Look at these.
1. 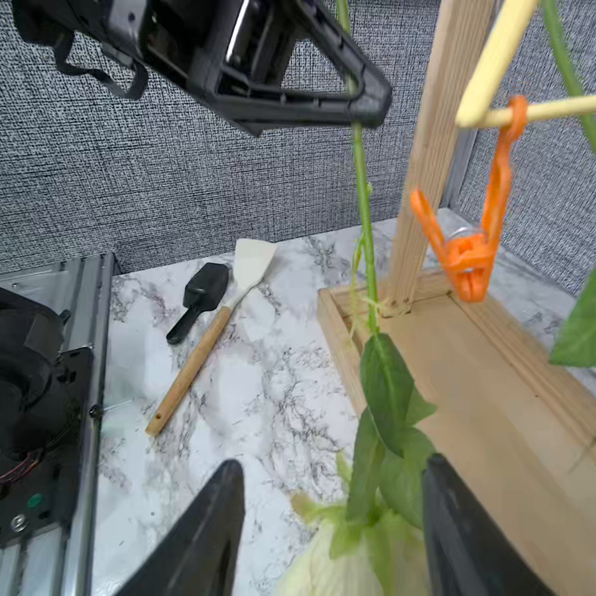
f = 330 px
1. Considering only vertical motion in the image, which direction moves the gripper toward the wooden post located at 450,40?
up
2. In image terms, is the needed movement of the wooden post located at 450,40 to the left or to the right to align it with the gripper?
left
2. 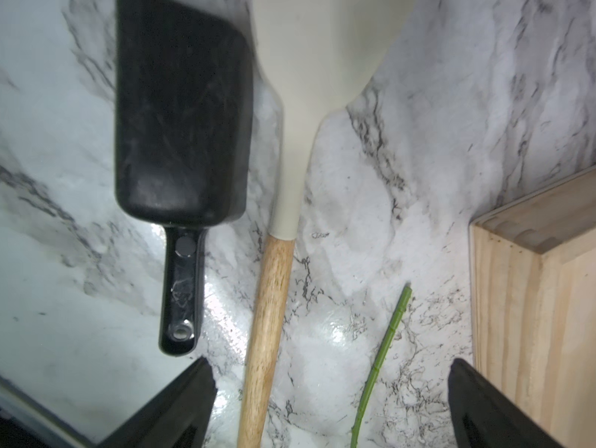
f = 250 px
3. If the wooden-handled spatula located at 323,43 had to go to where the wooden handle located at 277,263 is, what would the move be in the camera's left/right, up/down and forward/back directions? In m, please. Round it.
left 0.02; down 0.09; forward 0.02
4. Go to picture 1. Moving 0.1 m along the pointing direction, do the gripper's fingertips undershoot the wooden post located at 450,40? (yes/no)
yes
